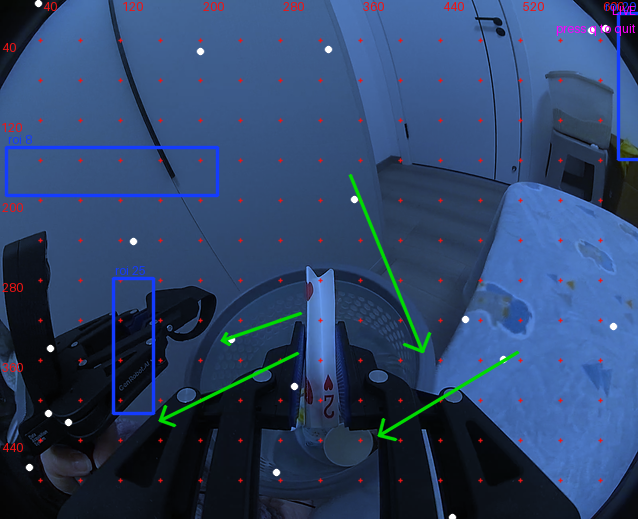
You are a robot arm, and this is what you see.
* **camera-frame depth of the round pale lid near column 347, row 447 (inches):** 11.1
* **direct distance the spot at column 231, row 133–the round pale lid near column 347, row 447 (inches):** 22.0
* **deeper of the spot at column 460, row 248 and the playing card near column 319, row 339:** spot at column 460, row 248
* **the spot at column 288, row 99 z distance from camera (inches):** 16.9
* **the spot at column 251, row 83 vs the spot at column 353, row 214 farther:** spot at column 353, row 214
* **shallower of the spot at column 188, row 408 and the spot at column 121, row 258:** spot at column 188, row 408
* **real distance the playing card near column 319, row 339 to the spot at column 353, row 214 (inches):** 24.5
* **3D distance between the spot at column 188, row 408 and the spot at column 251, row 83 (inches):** 20.2
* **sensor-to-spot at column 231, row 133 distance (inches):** 15.3
